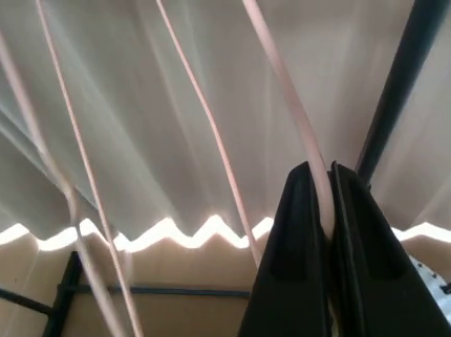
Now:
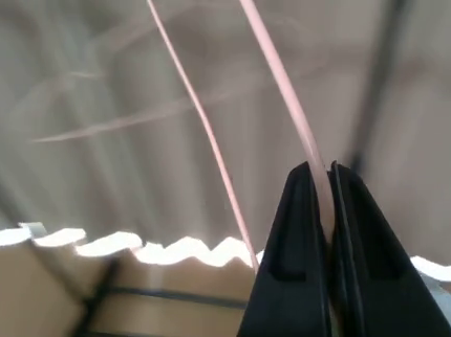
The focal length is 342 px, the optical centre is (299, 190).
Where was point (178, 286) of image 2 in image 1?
[153, 277]
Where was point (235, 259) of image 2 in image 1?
[216, 236]
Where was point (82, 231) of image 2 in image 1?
[22, 227]
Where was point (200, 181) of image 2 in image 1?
[158, 167]
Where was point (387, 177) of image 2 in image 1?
[391, 145]
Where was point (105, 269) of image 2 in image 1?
[64, 265]
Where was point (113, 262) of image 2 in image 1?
[73, 255]
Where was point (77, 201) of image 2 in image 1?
[5, 199]
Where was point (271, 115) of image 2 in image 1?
[238, 84]
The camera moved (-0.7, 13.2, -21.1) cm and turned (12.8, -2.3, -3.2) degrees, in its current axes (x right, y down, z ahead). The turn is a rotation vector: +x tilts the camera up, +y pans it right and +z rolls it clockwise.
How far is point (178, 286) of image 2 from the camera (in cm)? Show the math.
Same point in image 1: (153, 277)
Lens distortion: small
Without the rotation = (153, 277) rotated by (-12.8, 2.3, 3.2) degrees = (150, 354)
Disparity in y = 354 - 286 = 68 px
Pixels from centre = 354 - 190 = 164 px
Depth = (focal length * move down - pixels from centre * move ahead) / disparity = (342 * 13.2 - 164 * (-21.1)) / 68 = (4514.4 - (-3460.4)) / 68 = 7974.8 / 68 = 117.3 cm
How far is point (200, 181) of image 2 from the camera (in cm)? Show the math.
Same point in image 1: (158, 167)
Lens distortion: small
Without the rotation = (158, 167) rotated by (-12.8, 2.3, 3.2) degrees = (172, 236)
Disparity in y = 236 - 181 = 55 px
Pixels from centre = 236 - 190 = 46 px
Depth = (focal length * move down - pixels from centre * move ahead) / disparity = (342 * 13.2 - 46 * (-21.1)) / 55 = (4514.4 - (-970.6)) / 55 = 5485 / 55 = 99.7 cm
